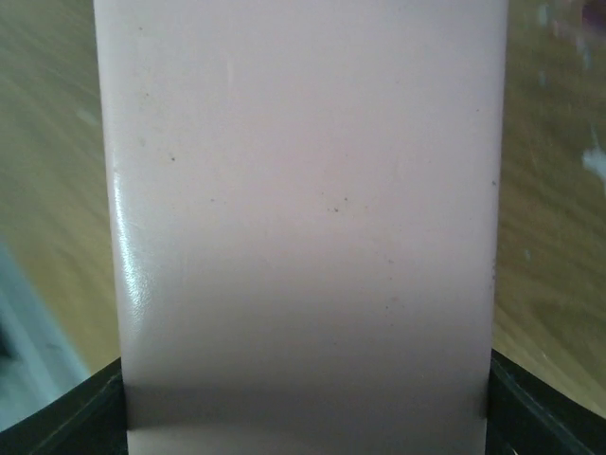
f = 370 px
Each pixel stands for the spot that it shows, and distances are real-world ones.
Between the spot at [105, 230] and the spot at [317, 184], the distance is 23.6 centimeters.
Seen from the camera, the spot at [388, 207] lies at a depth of 6.3 centimeters.
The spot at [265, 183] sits 6.1 centimeters from the camera.
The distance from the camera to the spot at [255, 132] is 6.0 centimeters.
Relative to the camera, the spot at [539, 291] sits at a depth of 15.0 centimeters.
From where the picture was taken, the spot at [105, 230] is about 25.3 centimeters away.
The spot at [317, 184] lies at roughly 6.2 centimeters from the camera.
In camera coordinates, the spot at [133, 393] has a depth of 6.7 centimeters.
